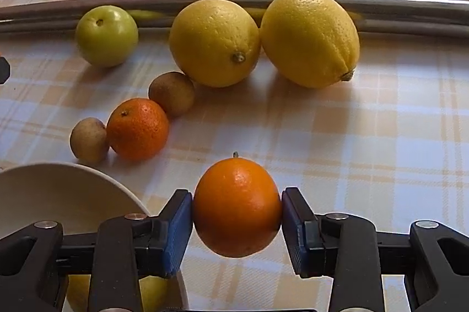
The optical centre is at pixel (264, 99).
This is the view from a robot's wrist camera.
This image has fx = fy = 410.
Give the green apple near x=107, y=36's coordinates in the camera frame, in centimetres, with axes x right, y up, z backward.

(-9.3, 4.7, -28.4)

